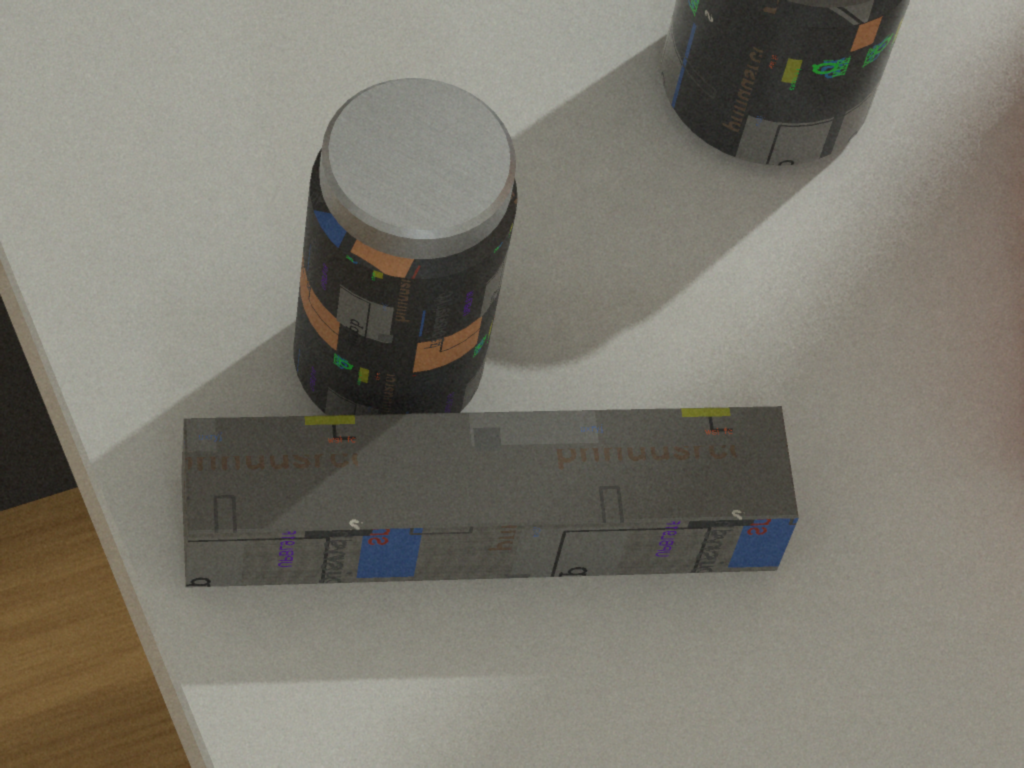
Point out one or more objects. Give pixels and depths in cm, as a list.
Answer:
- jar (404,250): 90.3 cm

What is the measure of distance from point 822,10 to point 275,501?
24.5 cm

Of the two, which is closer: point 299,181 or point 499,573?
point 499,573

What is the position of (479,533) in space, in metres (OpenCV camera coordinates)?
(-0.010, 0.047, 0.950)

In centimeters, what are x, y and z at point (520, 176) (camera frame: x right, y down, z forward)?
(0.3, -7.3, 106.1)

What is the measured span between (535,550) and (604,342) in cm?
9.7

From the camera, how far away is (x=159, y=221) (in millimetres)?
1034

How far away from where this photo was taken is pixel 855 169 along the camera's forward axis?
107.9 centimetres

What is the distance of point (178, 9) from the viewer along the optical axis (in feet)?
3.546

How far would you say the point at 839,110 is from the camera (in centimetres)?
104.8

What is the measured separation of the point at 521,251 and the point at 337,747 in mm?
197

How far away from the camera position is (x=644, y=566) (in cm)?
98.1

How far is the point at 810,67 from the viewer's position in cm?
101.8

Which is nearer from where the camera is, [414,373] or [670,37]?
[414,373]

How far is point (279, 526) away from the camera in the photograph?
0.937 meters

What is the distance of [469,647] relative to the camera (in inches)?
38.05

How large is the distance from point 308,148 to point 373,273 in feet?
0.509

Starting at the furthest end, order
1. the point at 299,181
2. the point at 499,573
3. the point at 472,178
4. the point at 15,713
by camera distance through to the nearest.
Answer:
the point at 15,713 → the point at 299,181 → the point at 499,573 → the point at 472,178
